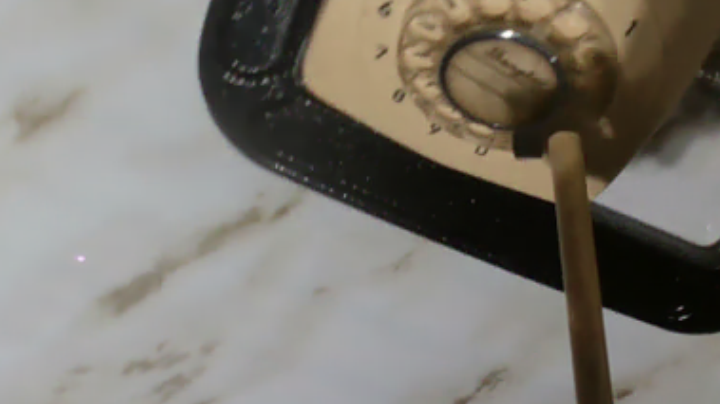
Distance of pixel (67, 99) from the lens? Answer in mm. 412 mm.
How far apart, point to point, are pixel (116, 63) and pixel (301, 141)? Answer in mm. It comes to 88 mm.
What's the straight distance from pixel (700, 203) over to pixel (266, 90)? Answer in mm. Close to 209 mm.
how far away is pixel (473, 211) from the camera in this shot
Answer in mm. 404 mm from the camera.
